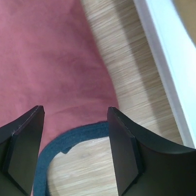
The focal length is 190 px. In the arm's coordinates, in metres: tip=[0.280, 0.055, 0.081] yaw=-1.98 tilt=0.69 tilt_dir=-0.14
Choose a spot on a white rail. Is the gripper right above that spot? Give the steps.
White rail: pixel (165, 67)
Spot straight below the gripper: (88, 90)
Gap right in the picture ~ 0.067 m
Gap up in the picture ~ 0.034 m
Picture right, in the arm's axes = (cos(yaw), sin(yaw)) = (cos(-1.98), sin(-1.98)) = (-0.398, -0.917)
Picture up, in the arm's axes = (-sin(yaw), cos(yaw)) = (0.917, -0.398)
Move = gap right * picture right + gap up * picture up = 0.067 * (-0.398, -0.917) + 0.034 * (0.917, -0.398) = (0.005, -0.075) m
Goal = tip + move = (0.280, 0.055) + (0.005, -0.075) = (0.285, -0.020) m
Distance to move = sqrt(0.005**2 + (-0.075)**2) = 0.075 m
Lined up (within 0.02 m)? 0.075 >= 0.02, so no
